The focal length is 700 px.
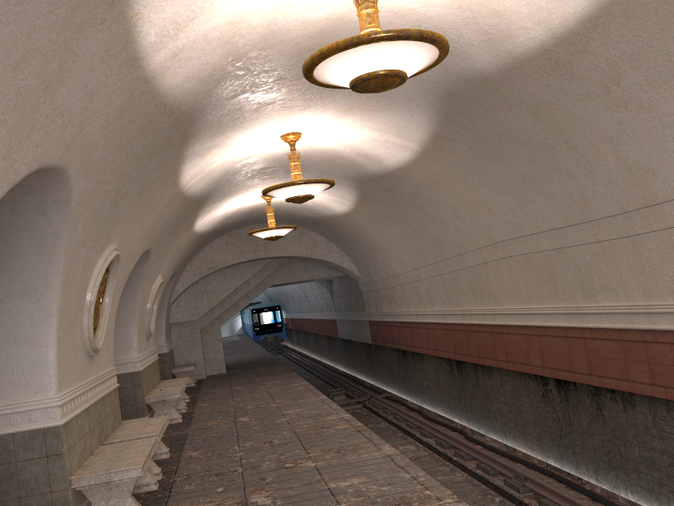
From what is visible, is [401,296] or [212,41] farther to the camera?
[401,296]

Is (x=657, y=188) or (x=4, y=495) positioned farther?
(x=657, y=188)

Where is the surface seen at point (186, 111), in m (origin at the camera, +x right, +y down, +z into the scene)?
(-1.41, -1.32, 6.53)

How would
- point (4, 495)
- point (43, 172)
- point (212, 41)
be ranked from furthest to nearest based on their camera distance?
1. point (4, 495)
2. point (212, 41)
3. point (43, 172)

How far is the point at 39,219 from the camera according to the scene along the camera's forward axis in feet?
17.9

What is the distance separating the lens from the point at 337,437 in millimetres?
8734

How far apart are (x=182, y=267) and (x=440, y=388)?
721 centimetres

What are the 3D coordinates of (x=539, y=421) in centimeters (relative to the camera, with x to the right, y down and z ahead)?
(287, 238, 1000)

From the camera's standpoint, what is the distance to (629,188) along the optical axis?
21.6 ft

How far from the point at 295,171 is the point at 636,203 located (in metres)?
4.47

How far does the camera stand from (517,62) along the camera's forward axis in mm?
6240

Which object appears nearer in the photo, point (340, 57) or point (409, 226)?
point (340, 57)

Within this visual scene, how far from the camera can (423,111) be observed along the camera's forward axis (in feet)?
26.7

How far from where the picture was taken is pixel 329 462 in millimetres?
7468

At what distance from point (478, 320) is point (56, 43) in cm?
905

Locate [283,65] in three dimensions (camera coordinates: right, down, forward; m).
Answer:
(-0.51, -1.79, 6.66)

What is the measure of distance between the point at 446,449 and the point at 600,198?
6.05 metres

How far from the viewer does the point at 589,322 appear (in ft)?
26.4

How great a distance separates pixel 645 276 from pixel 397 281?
9253 mm

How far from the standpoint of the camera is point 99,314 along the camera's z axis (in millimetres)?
8054

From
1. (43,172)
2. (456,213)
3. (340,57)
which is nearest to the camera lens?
(340,57)

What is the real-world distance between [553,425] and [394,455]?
3.23 m

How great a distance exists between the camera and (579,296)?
26.9 ft
